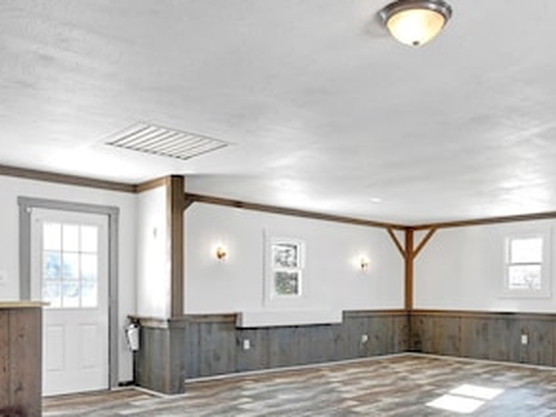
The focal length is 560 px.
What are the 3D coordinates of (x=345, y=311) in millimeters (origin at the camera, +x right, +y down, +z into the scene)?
(1155, 1740, 9096)

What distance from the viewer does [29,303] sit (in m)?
4.69

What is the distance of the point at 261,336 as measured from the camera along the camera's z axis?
798 centimetres

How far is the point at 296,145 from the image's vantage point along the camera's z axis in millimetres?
5026

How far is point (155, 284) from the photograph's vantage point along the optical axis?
668cm

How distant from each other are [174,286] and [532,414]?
13.3ft

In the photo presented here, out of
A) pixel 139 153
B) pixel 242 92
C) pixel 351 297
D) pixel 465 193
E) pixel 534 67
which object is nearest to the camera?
pixel 534 67

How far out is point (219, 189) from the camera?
23.6 ft

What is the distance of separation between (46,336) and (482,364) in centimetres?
626

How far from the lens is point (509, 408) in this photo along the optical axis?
517 centimetres

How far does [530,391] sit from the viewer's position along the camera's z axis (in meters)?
6.07

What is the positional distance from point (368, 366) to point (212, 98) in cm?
579

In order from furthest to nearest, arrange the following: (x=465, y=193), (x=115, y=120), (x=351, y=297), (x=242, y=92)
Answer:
(x=351, y=297) → (x=465, y=193) → (x=115, y=120) → (x=242, y=92)

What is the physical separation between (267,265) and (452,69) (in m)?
5.34

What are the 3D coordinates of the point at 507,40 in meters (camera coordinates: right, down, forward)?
(1.17, -0.83, 2.83)

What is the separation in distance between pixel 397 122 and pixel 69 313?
4364 mm

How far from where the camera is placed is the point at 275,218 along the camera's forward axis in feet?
27.5

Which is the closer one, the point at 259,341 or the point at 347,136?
the point at 347,136

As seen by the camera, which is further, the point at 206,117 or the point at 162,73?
the point at 206,117

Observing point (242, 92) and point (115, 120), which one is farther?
point (115, 120)

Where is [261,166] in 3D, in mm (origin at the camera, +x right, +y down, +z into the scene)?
(-128, -389, 5843)

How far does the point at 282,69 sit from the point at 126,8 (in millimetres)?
920

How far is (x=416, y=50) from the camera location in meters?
3.02
